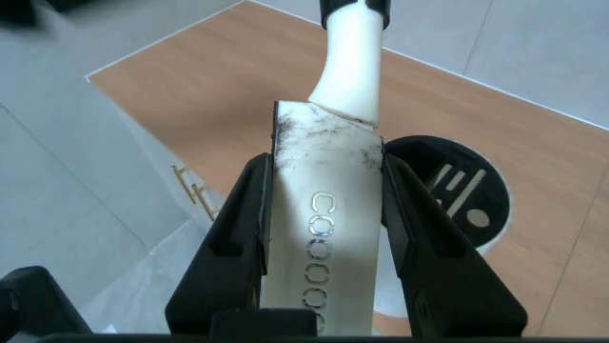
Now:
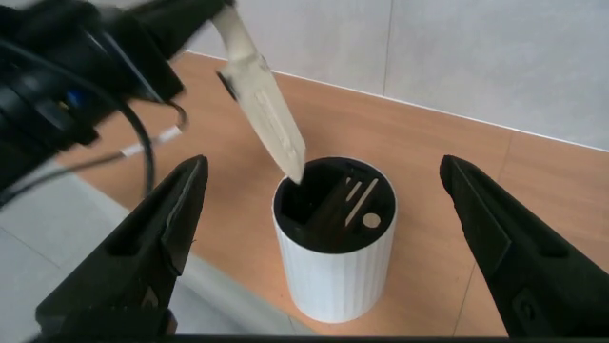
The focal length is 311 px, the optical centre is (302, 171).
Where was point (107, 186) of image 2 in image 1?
[159, 132]
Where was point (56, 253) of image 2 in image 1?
[101, 191]
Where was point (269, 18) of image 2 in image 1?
out of view
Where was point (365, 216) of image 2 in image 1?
[470, 212]
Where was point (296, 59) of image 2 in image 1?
hidden
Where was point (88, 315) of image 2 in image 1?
on the gripper
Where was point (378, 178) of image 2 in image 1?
[486, 170]
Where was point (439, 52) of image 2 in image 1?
[550, 30]
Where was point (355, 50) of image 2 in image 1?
[443, 18]
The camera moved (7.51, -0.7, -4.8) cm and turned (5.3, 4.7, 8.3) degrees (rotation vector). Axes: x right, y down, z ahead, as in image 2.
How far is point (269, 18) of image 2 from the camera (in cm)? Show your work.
Same point in image 1: out of view, so can't triangulate
Estimated depth ≈ 86.9 cm
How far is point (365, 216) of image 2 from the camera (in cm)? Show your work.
Same point in image 1: (470, 212)
Lens distortion: small
With the camera's turn undone = (470, 212) rotated by (-5.3, -4.7, -8.3) degrees = (446, 217)
Disparity in x = 446 − 365 = 81 px
Pixels from centre = 446 − 302 = 144 px
Depth = (focal length × move right − pixels from centre × move ahead) / disparity = (311 × 7.51 − 144 × (-4.8)) / 81 = (2335.61 − (-691.2)) / 81 = 3026.81 / 81 = 37.4 cm
